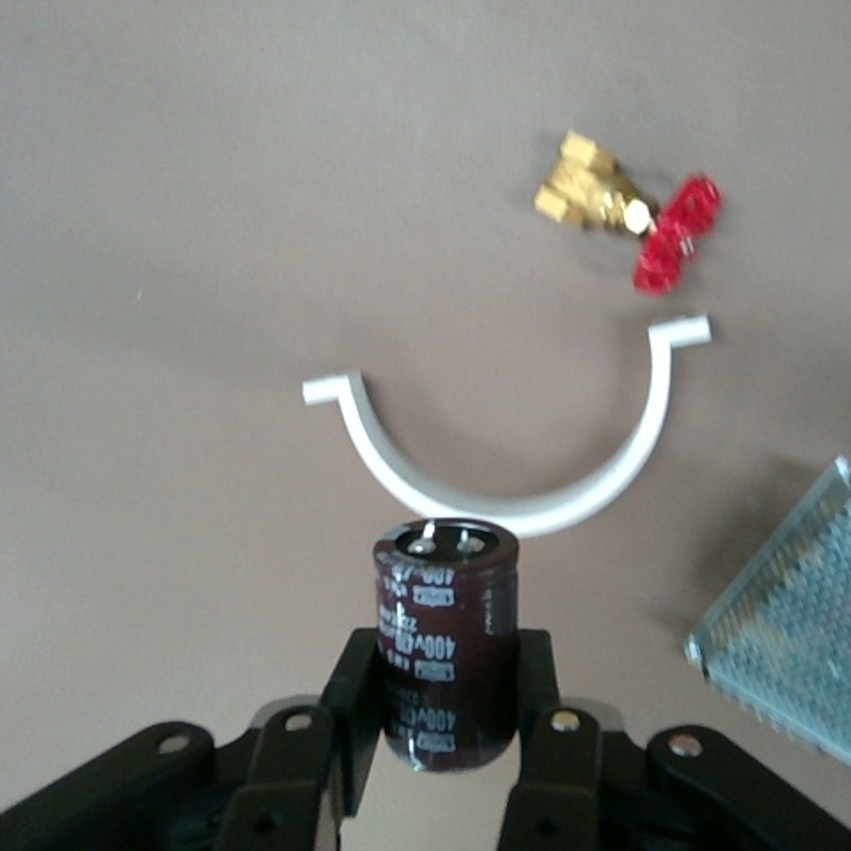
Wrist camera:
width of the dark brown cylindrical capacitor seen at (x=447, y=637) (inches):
1.2
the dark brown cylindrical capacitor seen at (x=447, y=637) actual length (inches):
2.0
